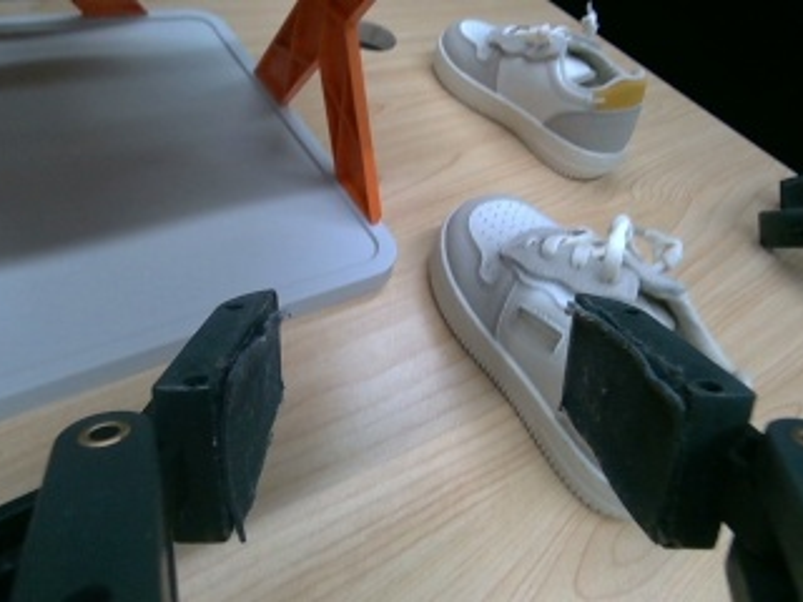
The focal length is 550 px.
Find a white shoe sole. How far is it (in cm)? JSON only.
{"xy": [580, 472], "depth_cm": 21.1}
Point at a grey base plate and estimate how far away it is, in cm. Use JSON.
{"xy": [89, 189], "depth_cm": 25.9}
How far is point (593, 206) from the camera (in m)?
0.349
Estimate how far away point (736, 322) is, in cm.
30.9
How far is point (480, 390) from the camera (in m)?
0.243
